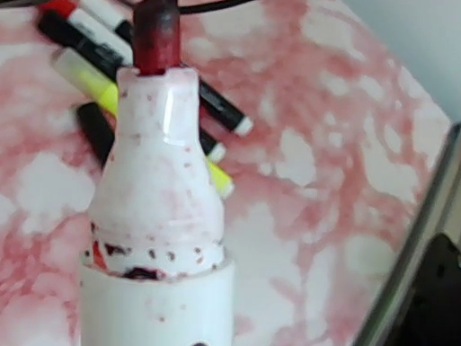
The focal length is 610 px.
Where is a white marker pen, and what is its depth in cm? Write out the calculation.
Position in the image: (155, 267)
Endpoints: (79, 307), (232, 311)
Apparent size = √((232 − 79)² + (311 − 307)²) = 153 px
Real size ≈ 1.5 cm
Depth = focal length × real size / apparent size = 610 × 1.5 / 153 = 6.0 cm
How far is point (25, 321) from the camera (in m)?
0.28
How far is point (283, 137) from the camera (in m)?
0.44
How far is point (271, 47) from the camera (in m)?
0.49
